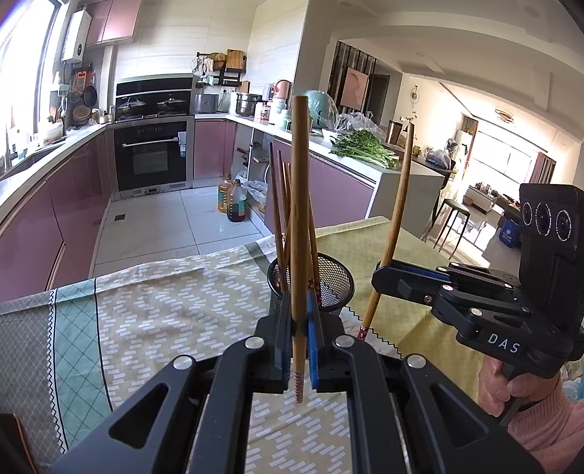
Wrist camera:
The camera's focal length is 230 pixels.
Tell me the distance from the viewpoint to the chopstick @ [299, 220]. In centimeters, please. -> Approximately 8.9 centimeters.
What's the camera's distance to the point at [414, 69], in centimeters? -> About 316.6 centimeters.
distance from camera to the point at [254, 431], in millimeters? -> Maybe 165 millimeters.
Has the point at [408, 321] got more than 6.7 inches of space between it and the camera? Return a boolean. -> true
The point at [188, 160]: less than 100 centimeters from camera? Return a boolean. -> false
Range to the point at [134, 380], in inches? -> I'd say 6.9 inches.
